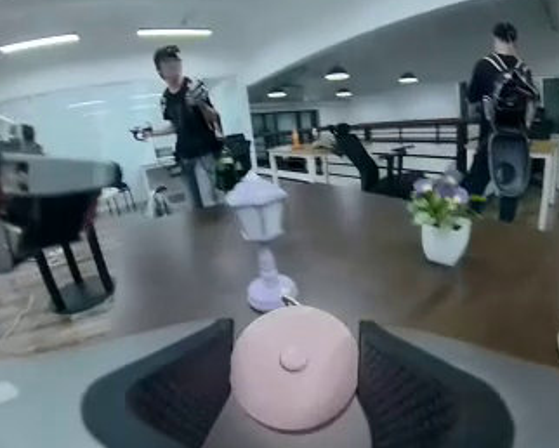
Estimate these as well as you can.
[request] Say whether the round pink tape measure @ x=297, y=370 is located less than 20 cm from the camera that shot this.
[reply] Yes.
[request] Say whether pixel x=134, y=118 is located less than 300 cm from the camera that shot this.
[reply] No.
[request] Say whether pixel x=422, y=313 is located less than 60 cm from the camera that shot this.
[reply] Yes.
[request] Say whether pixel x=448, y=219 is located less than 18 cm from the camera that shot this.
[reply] No.
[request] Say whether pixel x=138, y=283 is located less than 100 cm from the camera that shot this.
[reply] Yes.
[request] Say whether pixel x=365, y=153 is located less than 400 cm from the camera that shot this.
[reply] Yes.
